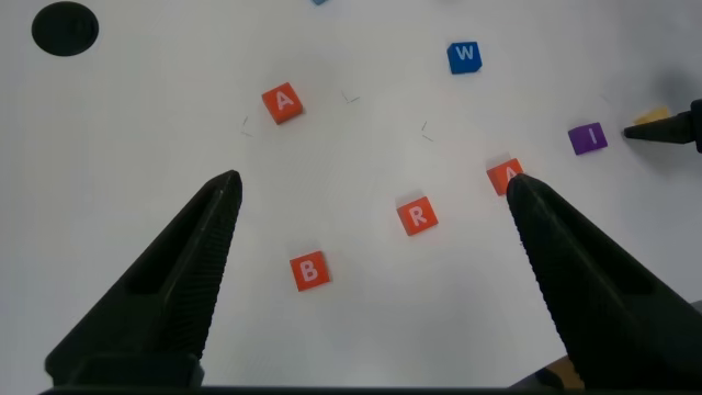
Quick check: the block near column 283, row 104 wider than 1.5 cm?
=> Yes.
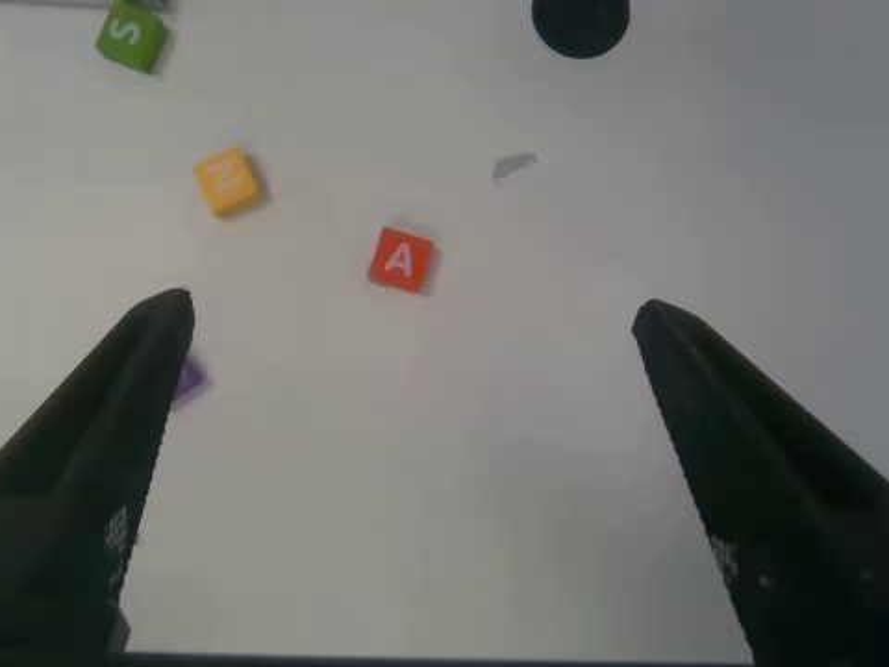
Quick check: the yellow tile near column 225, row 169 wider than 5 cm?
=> No.
